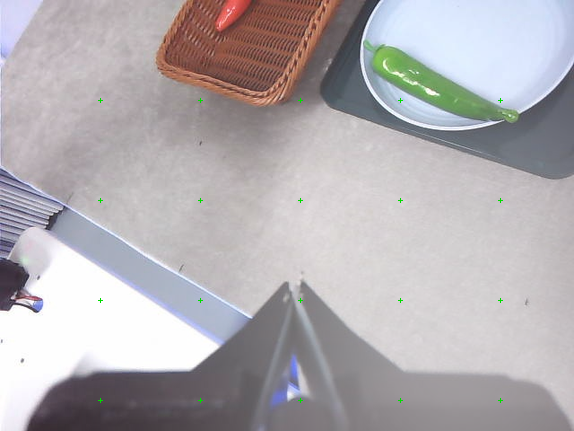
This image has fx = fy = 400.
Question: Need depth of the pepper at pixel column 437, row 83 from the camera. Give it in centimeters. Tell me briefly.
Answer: Approximately 38.9 centimetres.

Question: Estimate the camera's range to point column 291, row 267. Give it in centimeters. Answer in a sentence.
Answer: Its depth is about 41.7 centimetres.

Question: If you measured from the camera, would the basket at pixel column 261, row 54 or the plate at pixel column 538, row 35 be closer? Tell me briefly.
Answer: The plate, I think.

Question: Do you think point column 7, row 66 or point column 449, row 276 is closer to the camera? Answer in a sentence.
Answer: It's point column 449, row 276.

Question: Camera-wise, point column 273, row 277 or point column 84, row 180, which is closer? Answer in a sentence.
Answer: That's point column 273, row 277.

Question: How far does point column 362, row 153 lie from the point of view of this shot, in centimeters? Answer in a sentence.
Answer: I'd estimate 42.6 centimetres.

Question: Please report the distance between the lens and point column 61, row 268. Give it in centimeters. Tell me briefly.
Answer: Maybe 52.7 centimetres.

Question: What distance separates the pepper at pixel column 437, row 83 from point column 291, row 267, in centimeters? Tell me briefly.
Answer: ~23.0 centimetres

